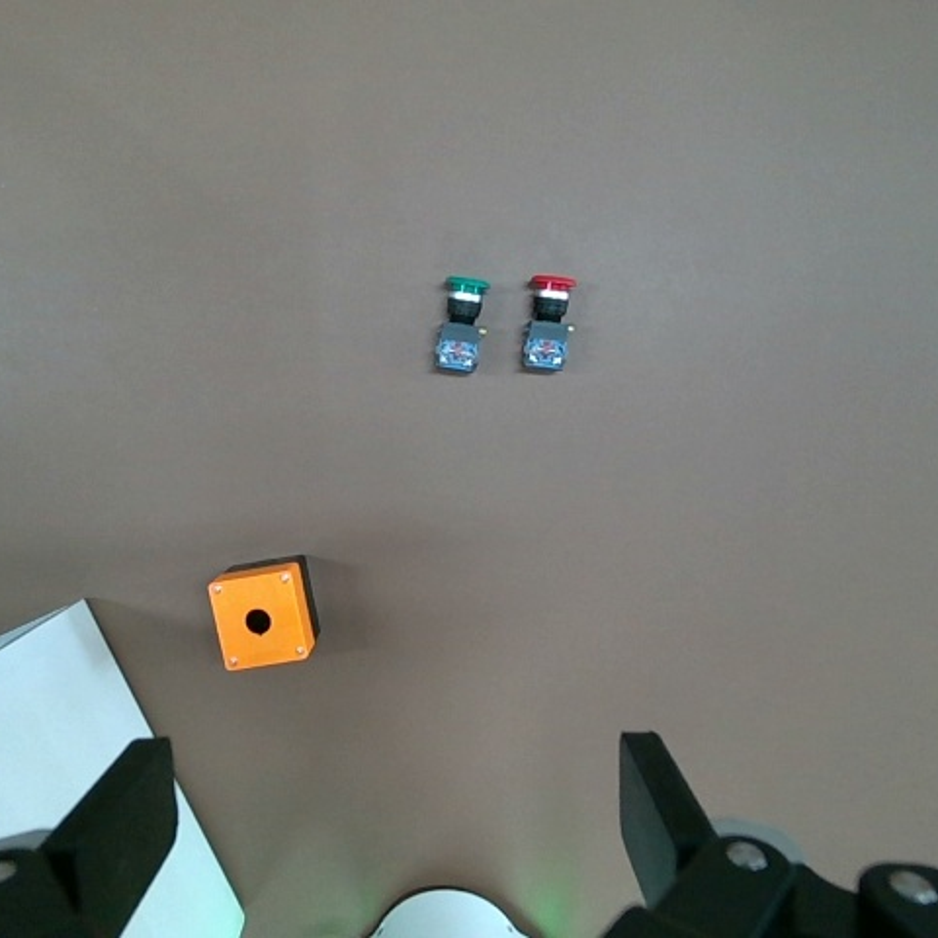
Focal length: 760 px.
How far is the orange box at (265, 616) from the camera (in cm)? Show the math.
Physical size ≈ 8.6 cm
Edges: (255, 564), (274, 664)
Apparent size = sqrt((274 - 255)^2 + (664 - 564)^2) = 102 px
Depth = focal length * physical size / apparent size = 760 * 8.6 / 102 = 64.1 cm
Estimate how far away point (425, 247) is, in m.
0.657
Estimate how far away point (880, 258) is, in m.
0.653
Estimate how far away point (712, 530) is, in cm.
68.5
